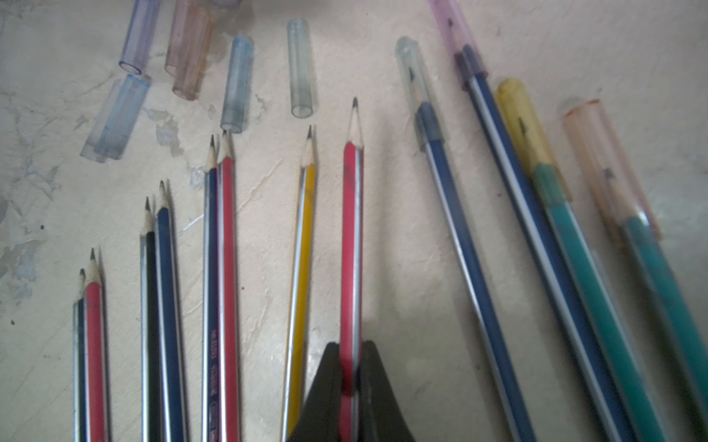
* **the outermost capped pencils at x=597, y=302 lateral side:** right
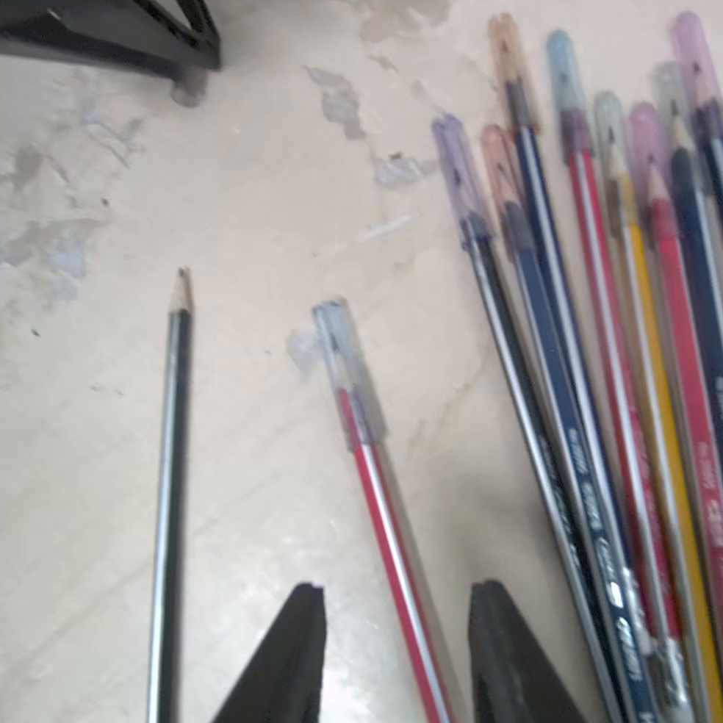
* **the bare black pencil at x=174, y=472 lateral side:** left
